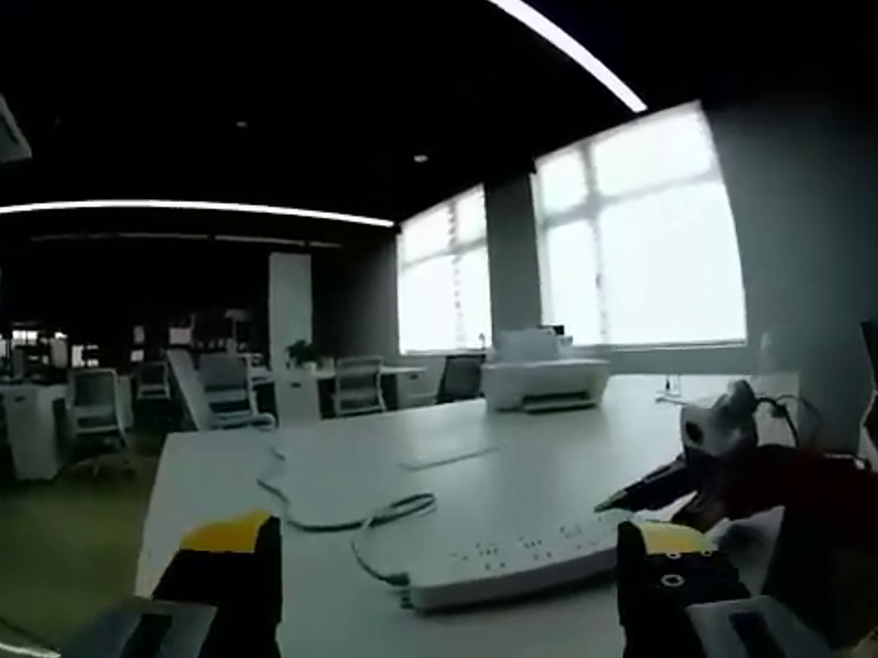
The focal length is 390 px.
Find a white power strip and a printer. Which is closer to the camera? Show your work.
White power strip: at (573, 551), depth: about 29.1 cm
Printer: at (533, 372), depth: about 130.2 cm
Depths: 29.1 < 130.2
Closer to the camera: white power strip
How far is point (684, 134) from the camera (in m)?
2.162
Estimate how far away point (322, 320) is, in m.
6.290
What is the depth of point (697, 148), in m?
2.112
